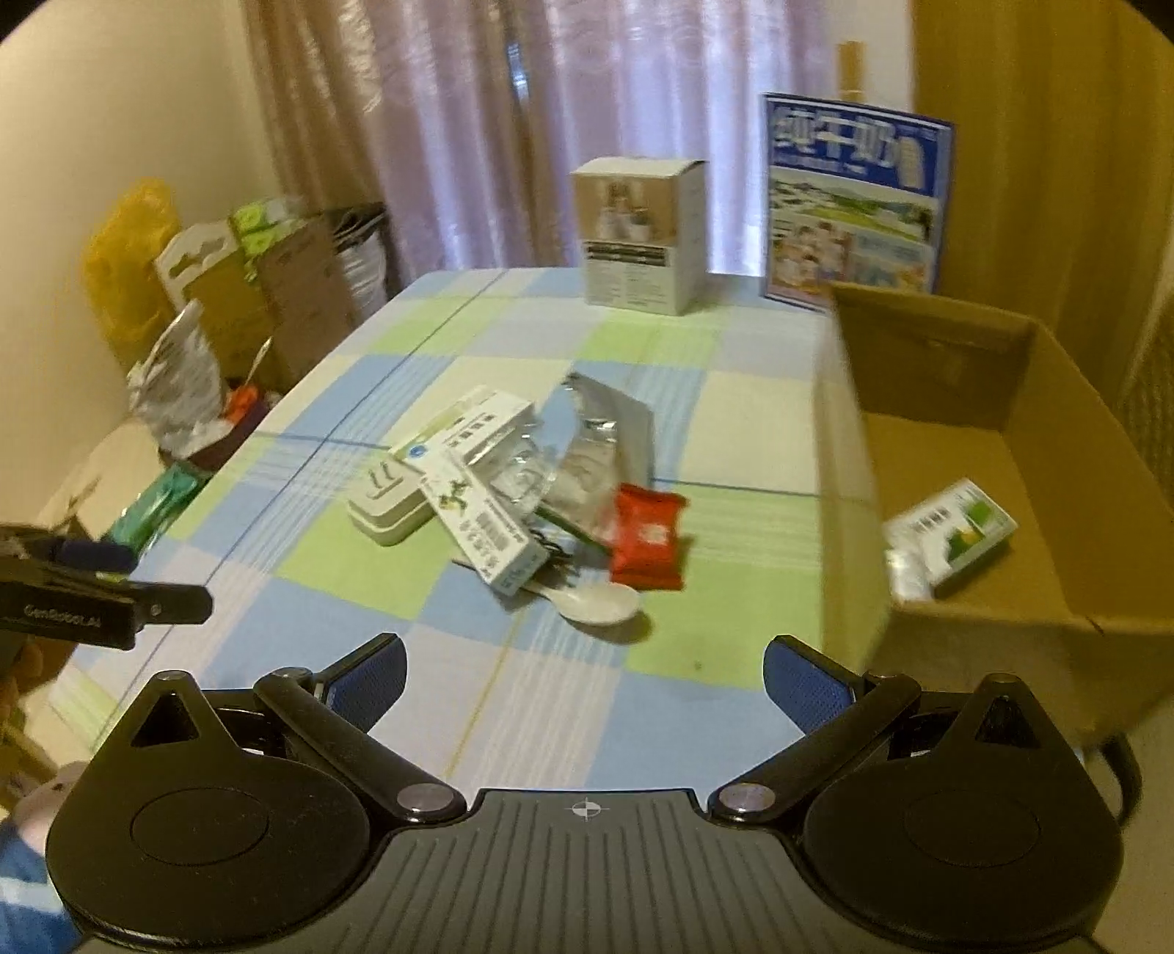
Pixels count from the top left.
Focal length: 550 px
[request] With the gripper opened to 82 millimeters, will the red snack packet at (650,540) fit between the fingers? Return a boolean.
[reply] true
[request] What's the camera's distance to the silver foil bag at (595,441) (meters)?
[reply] About 0.374 meters.
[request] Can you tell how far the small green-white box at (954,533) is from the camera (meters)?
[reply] The depth is 0.308 meters.
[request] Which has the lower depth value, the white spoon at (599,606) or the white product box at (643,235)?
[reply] The white spoon is closer.
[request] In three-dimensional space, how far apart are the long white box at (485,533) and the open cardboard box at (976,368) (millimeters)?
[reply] Around 435 millimeters, point to point.
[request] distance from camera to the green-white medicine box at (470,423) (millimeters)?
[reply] Approximately 459 millimeters.
